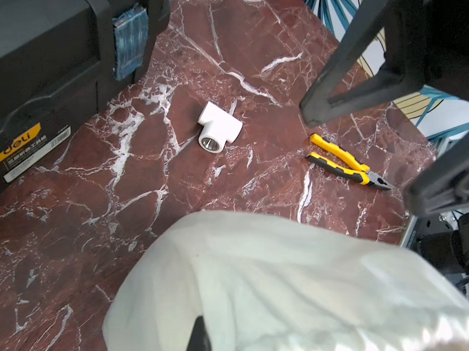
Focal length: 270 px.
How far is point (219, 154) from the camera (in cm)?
42.0
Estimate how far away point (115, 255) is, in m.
0.323
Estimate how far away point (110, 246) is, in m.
0.324
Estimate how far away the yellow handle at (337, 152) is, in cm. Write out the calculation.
Real size ~ 12.1 cm
Opposite edges: (311, 135), (367, 171)
Apparent size = sqrt((367 - 311)**2 + (171 - 135)**2) = 67 px
Depth = focal length * real size / apparent size = 270 * 12.1 / 67 = 48.8 cm
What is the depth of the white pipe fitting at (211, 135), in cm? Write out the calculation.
Real size ~ 6.0 cm
Opposite edges: (204, 148), (226, 113)
Apparent size = sqrt((226 - 204)**2 + (148 - 113)**2) = 41 px
Depth = focal length * real size / apparent size = 270 * 6.0 / 41 = 39.5 cm
